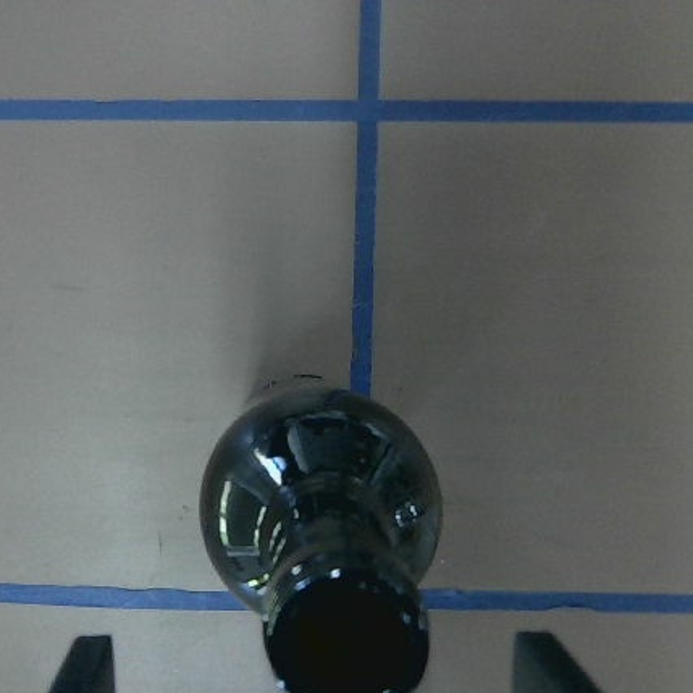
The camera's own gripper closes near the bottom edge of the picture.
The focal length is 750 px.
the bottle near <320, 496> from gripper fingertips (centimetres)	3.6
